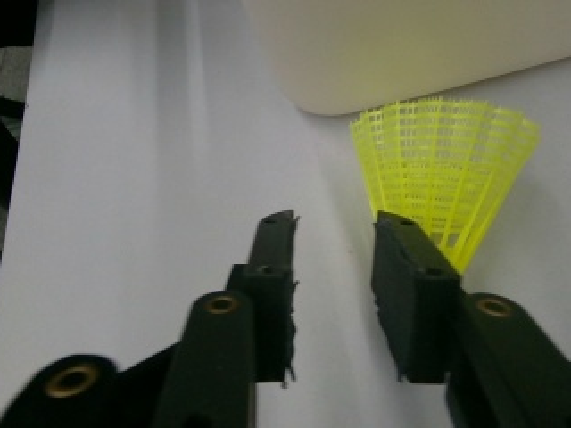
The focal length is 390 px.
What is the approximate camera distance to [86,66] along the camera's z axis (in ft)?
0.82

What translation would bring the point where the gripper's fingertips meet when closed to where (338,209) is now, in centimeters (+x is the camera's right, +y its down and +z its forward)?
(1.2, -0.8, 6.1)

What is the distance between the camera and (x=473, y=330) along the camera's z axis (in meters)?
0.06

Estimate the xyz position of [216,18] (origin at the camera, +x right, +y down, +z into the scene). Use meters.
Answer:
(-0.043, -0.124, 0.246)

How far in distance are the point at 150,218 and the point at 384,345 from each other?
0.12 meters

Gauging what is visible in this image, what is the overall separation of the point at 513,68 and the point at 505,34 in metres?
0.03

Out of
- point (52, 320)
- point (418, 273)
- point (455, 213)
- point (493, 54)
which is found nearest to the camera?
point (418, 273)

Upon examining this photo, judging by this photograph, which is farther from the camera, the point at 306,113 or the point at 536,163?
the point at 306,113

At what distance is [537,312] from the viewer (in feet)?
0.46

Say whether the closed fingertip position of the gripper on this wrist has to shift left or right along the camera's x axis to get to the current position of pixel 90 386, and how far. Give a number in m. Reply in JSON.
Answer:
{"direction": "left", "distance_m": 0.039}

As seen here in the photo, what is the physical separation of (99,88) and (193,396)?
0.784ft

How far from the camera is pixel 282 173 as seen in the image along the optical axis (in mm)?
187

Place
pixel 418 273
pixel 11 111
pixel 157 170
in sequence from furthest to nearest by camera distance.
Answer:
pixel 11 111, pixel 157 170, pixel 418 273

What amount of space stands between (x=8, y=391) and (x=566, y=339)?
225mm

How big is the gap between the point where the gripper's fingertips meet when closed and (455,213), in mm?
45

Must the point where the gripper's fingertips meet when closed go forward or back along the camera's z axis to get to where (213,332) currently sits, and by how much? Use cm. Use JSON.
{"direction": "back", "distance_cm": 5.1}

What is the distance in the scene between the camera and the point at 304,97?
17.7 centimetres

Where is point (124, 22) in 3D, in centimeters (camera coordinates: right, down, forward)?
(-10.9, -13.0, 26.3)

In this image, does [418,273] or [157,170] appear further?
[157,170]

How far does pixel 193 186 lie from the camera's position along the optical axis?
0.20 m

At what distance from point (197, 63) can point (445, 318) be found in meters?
0.21

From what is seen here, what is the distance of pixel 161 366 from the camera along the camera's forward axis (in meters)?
0.07

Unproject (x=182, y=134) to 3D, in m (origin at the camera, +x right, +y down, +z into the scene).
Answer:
(-0.055, -0.043, 0.211)

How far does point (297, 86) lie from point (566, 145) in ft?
0.39

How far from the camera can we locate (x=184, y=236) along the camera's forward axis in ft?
0.60

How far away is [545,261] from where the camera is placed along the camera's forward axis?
5.74 inches

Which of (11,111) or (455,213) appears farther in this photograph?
(11,111)
